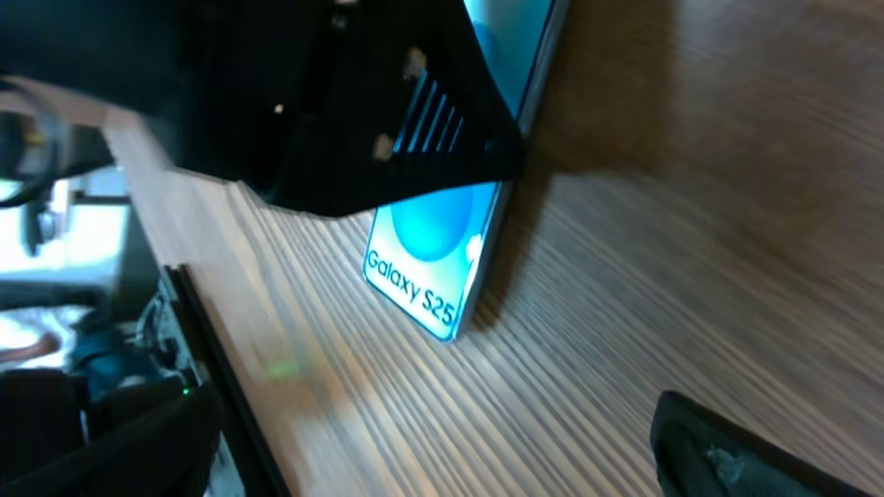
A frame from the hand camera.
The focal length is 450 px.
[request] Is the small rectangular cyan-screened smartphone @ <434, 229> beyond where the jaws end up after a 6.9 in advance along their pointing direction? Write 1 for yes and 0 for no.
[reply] 0
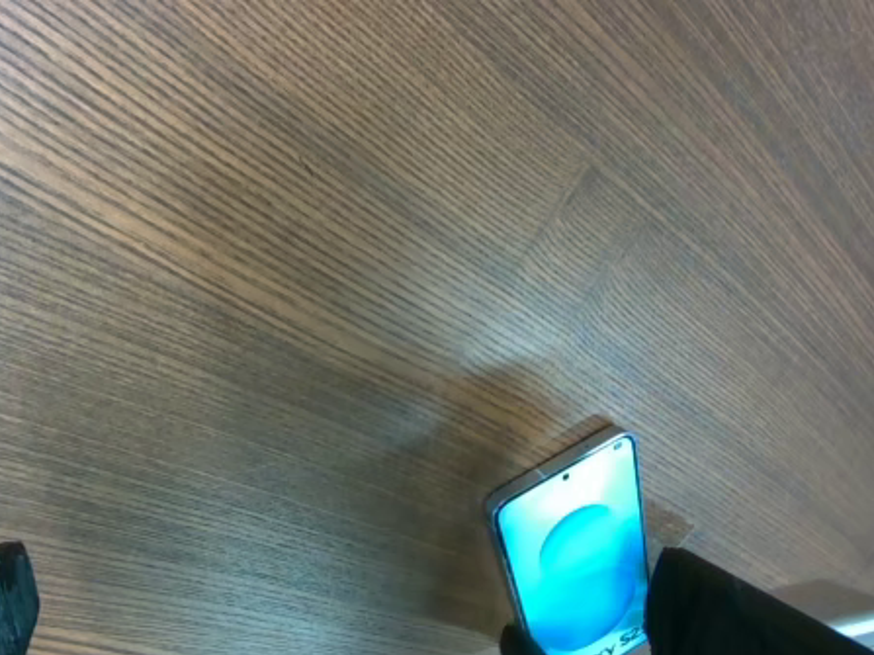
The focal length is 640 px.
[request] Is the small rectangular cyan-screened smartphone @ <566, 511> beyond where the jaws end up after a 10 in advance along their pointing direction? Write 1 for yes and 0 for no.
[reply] 0
